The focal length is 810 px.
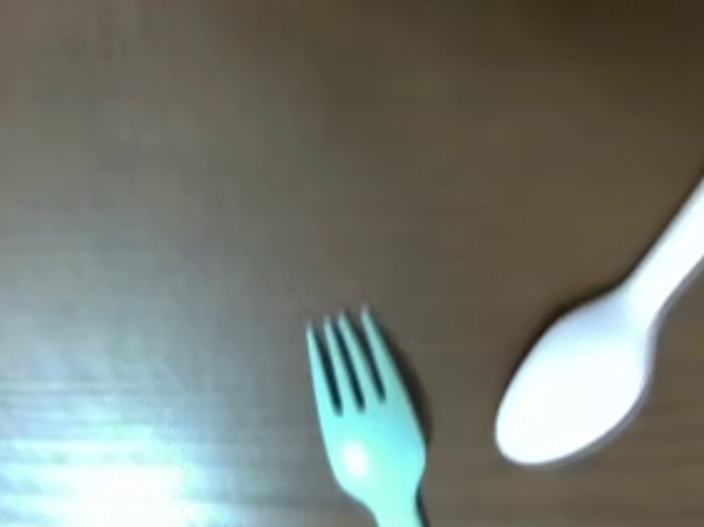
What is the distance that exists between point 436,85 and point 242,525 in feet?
0.440

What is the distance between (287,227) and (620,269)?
0.091m

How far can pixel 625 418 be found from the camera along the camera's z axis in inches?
9.07

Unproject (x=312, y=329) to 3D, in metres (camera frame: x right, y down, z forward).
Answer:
(-0.011, 0.018, 0.220)

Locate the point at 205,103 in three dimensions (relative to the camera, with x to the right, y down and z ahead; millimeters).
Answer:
(-37, -40, 208)

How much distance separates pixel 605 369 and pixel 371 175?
8.4 centimetres

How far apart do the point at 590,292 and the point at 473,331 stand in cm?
3.4

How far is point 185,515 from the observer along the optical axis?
0.228 metres

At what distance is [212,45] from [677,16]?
118 mm

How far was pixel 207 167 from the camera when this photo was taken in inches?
8.28

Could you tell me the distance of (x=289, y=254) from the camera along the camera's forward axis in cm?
21.6

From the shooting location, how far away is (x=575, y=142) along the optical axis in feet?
0.706

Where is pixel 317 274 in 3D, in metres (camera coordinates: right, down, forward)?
(-0.009, 0.003, 0.217)

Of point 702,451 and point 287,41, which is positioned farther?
point 702,451

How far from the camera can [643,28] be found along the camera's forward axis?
0.211 meters

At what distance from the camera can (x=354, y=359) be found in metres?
0.221

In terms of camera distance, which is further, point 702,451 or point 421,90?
point 702,451

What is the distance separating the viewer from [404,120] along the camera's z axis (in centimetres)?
21.1

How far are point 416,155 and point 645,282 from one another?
7.2 cm

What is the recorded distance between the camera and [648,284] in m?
0.223
